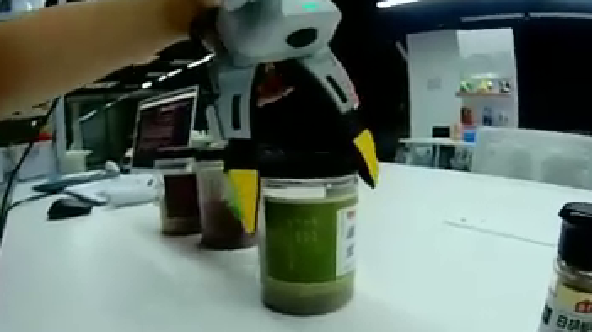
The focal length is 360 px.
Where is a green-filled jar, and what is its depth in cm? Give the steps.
Position in the image: (309, 211)
Endpoints: (260, 234), (354, 237)
Size in pixels = sqrt((354 - 260)^2 + (237 - 234)^2) = 94 px
Actual size ≈ 7.1 cm
Depth = focal length * actual size / size in pixels = 360 * 7.1 / 94 = 27.2 cm
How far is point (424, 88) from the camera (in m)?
5.035
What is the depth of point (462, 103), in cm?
345.7
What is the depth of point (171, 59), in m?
5.343
